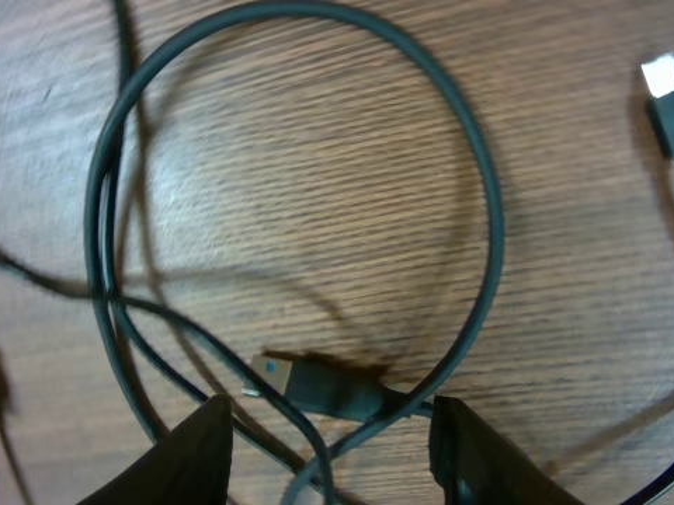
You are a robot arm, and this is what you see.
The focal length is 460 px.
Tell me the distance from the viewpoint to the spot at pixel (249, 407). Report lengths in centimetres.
15.0 cm

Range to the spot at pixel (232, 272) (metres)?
0.140 m

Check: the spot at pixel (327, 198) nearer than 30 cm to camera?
Yes

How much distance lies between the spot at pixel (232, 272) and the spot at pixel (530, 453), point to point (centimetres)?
10.7 cm

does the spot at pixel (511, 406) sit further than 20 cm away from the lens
No

